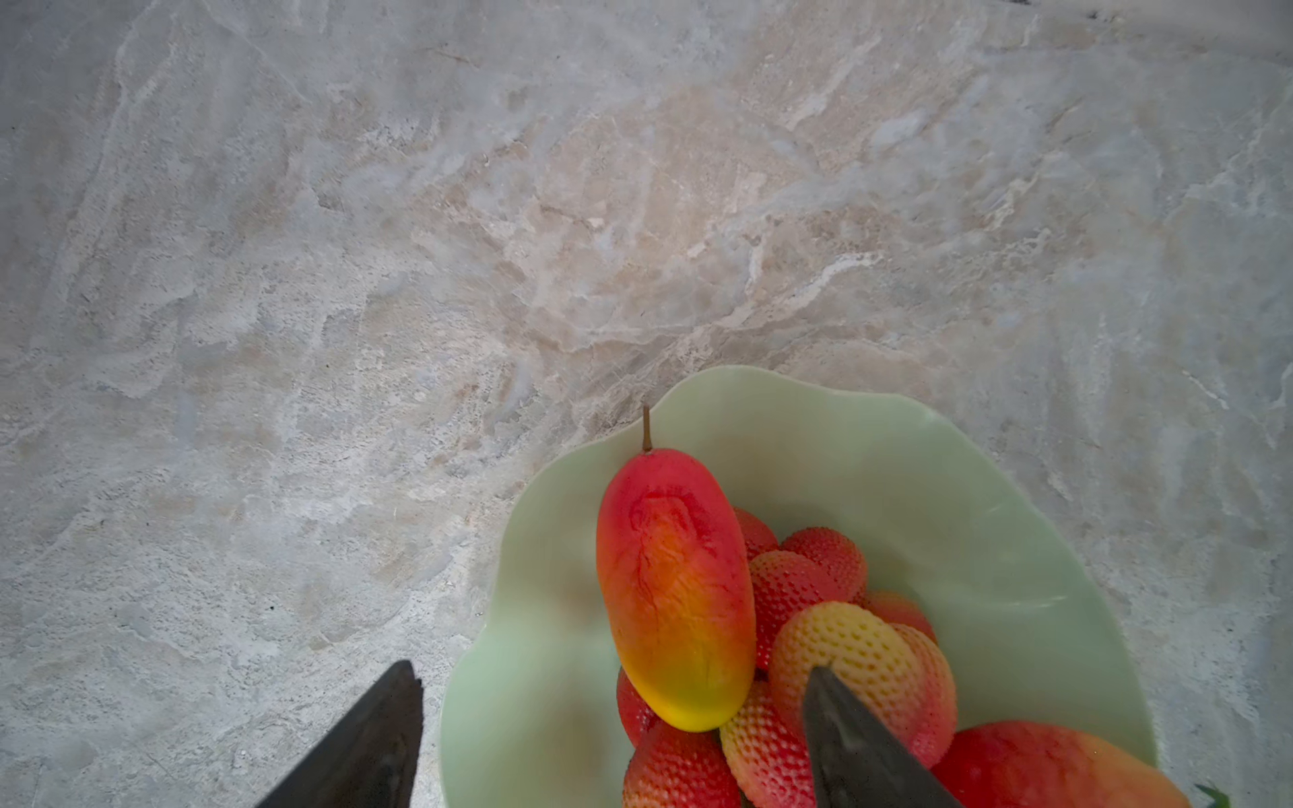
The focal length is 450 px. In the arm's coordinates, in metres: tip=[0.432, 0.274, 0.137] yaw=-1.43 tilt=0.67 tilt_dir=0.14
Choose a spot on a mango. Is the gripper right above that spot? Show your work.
Mango: pixel (675, 596)
Where the gripper would land: (635, 640)
Offset right in the picture ≈ 0.011 m
Offset up in the picture ≈ 0.011 m
Picture right, in the arm's axes = (cos(yaw), sin(yaw)) = (cos(-1.43), sin(-1.43)) = (0.140, -0.990)
Picture up, in the arm's axes = (-sin(yaw), cos(yaw)) = (0.990, 0.140)
Move = offset right * picture right + offset up * picture up = 0.011 * (0.140, -0.990) + 0.011 * (0.990, 0.140) = (0.012, -0.009) m
Goal = tip + move = (0.432, 0.274) + (0.012, -0.009) = (0.444, 0.265) m
Distance to move = sqrt(0.012^2 + (-0.009)^2) = 0.015 m
Lined up (within 0.02 m)? 0.015 < 0.02, so yes
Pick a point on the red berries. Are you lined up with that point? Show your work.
Red berries: pixel (846, 650)
Where the gripper would land: (635, 640)
Offset right in the picture ≈ 0.055 m
Offset up in the picture ≈ -0.001 m
Picture right, in the arm's axes = (cos(yaw), sin(yaw)) = (cos(-1.43), sin(-1.43)) = (0.140, -0.990)
Picture up, in the arm's axes = (-sin(yaw), cos(yaw)) = (0.990, 0.140)
Move = offset right * picture right + offset up * picture up = 0.055 * (0.140, -0.990) + (-0.001) * (0.990, 0.140) = (0.007, -0.055) m
Goal = tip + move = (0.432, 0.274) + (0.007, -0.055) = (0.439, 0.219) m
Distance to move = sqrt(0.007^2 + (-0.055)^2) = 0.055 m
Lined up (within 0.02 m)? 0.055 >= 0.02, so no
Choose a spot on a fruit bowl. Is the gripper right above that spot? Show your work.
Fruit bowl: pixel (910, 475)
Where the gripper would land: (635, 640)
Offset right in the picture ≈ 0.103 m
Offset up in the picture ≈ 0.046 m
Picture right, in the arm's axes = (cos(yaw), sin(yaw)) = (cos(-1.43), sin(-1.43)) = (0.140, -0.990)
Picture up, in the arm's axes = (-sin(yaw), cos(yaw)) = (0.990, 0.140)
Move = offset right * picture right + offset up * picture up = 0.103 * (0.140, -0.990) + 0.046 * (0.990, 0.140) = (0.060, -0.096) m
Goal = tip + move = (0.432, 0.274) + (0.060, -0.096) = (0.492, 0.178) m
Distance to move = sqrt(0.060^2 + (-0.096)^2) = 0.113 m
Lined up (within 0.02 m)? 0.113 >= 0.02, so no
